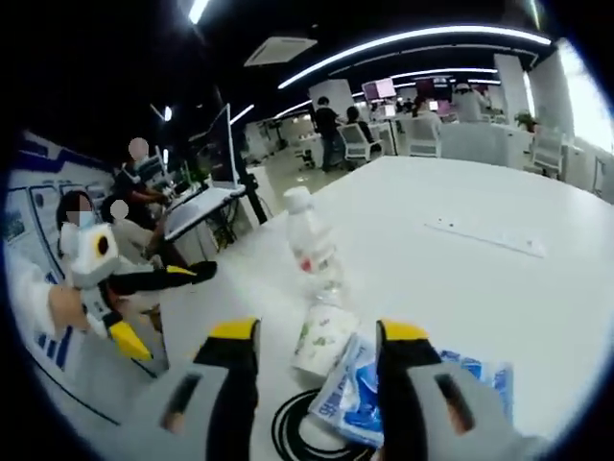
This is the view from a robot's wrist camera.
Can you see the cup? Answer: yes
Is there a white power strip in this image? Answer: yes
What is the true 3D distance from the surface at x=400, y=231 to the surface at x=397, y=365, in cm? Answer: 38.3
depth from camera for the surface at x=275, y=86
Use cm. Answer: 402.2
